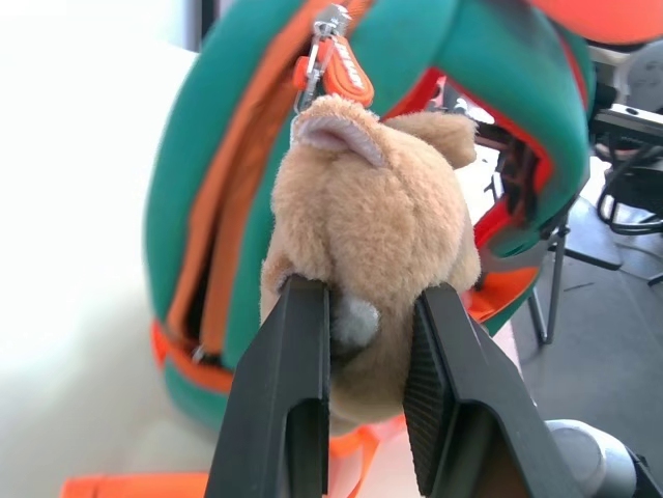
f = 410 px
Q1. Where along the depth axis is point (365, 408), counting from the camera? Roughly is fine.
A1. About 8 cm

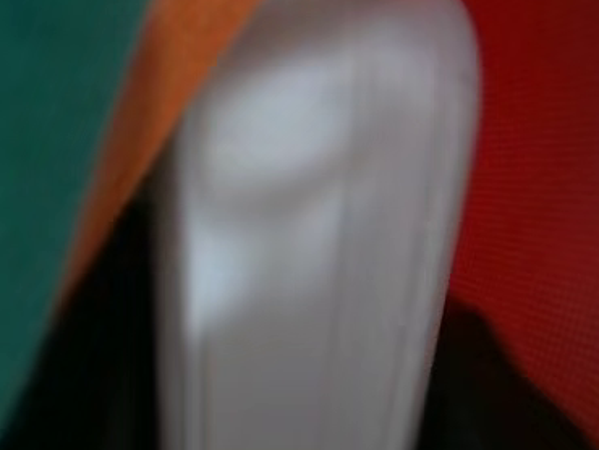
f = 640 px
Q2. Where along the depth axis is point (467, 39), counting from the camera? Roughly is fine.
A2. About 6 cm

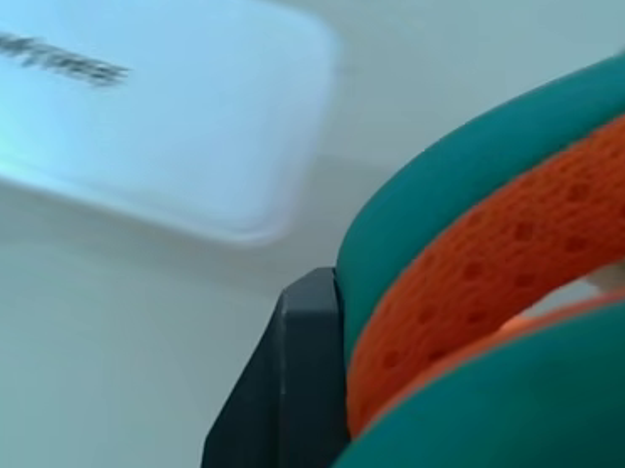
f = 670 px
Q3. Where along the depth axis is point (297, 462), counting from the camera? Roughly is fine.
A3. About 6 cm

